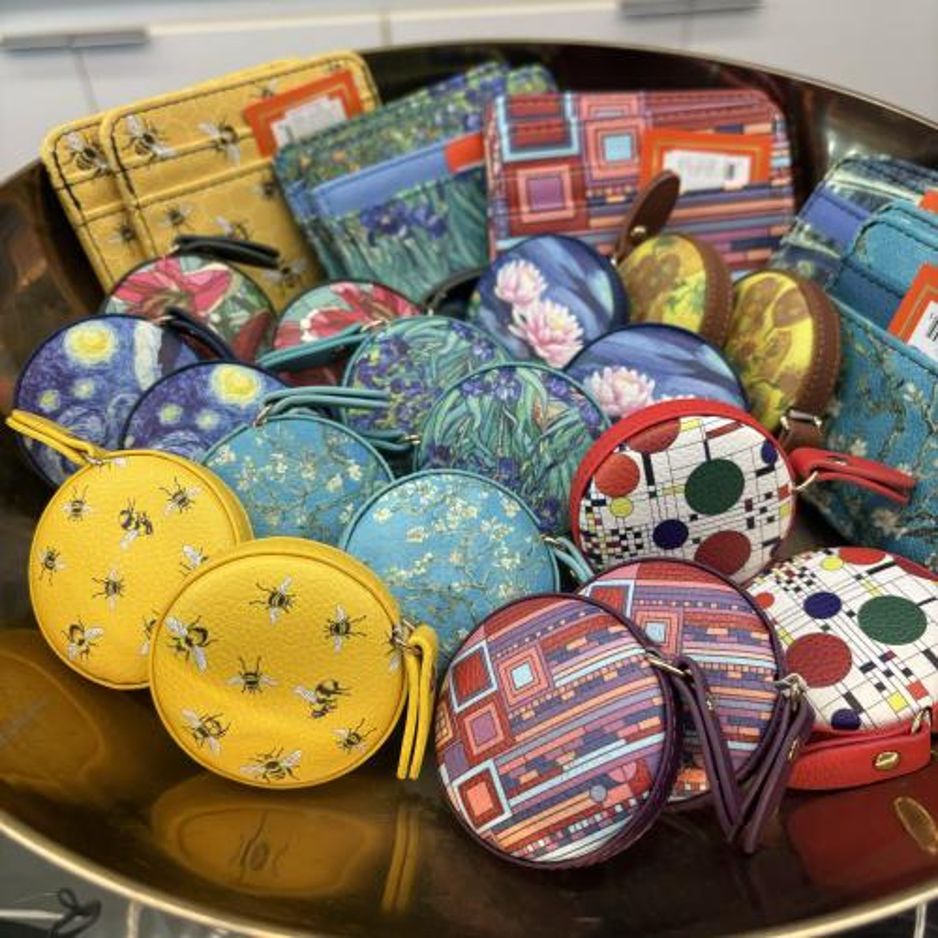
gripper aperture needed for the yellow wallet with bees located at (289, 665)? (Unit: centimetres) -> 10.4 centimeters
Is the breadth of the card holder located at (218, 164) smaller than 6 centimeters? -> no
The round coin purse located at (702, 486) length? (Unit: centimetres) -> 14.4 centimeters
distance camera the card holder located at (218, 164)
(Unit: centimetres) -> 76.3 centimeters
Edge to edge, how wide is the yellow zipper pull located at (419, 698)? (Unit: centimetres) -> 0.9 centimeters
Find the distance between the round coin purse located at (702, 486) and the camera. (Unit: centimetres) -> 57.5 centimeters
